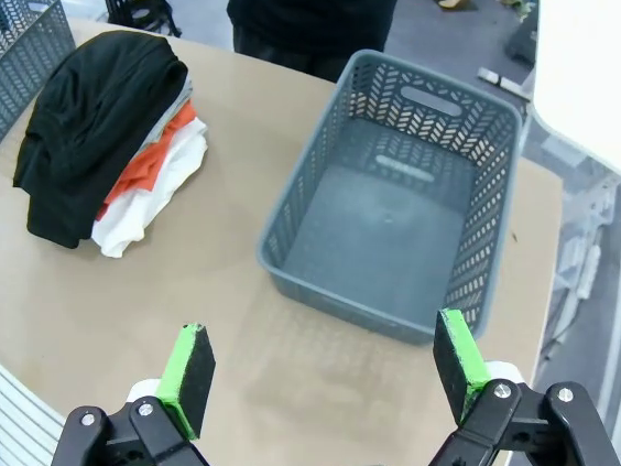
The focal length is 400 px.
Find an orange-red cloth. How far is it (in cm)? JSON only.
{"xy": [139, 175], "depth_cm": 42.5}
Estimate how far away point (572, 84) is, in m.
0.688
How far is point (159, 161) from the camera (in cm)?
44.5
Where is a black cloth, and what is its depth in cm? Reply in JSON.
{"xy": [100, 104], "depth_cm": 36.5}
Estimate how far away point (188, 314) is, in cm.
44.3
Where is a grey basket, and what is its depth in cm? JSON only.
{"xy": [383, 234], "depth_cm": 50.4}
